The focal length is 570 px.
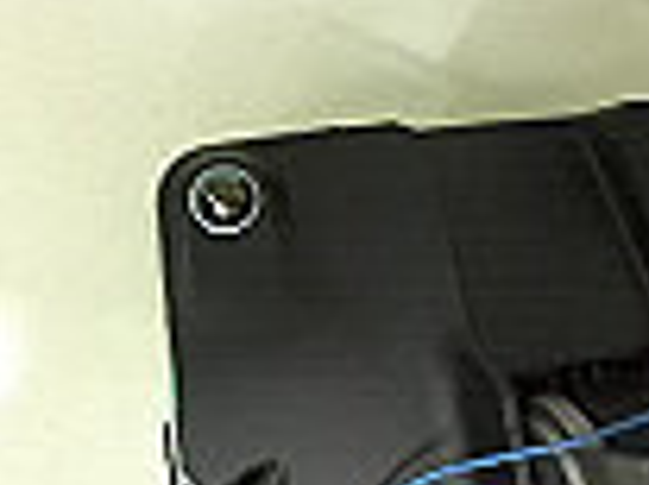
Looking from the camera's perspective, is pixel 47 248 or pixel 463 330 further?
pixel 47 248

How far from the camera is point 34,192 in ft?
2.374

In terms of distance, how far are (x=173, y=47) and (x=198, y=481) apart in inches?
22.80

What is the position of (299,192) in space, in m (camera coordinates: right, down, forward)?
(-0.019, -0.040, 0.458)

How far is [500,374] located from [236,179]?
9.78 inches

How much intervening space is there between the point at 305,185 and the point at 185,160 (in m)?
0.094

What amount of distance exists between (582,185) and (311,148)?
0.855ft

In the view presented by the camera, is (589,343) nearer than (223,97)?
Yes

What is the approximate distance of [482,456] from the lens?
0.392 meters

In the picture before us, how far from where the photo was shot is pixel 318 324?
1.412 feet

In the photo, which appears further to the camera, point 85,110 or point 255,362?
point 85,110

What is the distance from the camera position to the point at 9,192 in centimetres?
72.1

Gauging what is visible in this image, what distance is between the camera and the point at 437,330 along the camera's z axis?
42.8 centimetres

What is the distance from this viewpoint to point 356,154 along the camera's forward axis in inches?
18.55

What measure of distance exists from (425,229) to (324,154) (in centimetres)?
10.3

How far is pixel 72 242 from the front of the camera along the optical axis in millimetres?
715

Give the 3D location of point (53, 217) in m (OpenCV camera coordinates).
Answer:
(-0.325, -0.031, 0.720)

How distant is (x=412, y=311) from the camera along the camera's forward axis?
0.433 metres

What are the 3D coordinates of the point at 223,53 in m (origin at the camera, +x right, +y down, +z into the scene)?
(-0.135, -0.256, 0.785)

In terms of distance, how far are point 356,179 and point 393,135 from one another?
5.2 cm

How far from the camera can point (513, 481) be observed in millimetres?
378
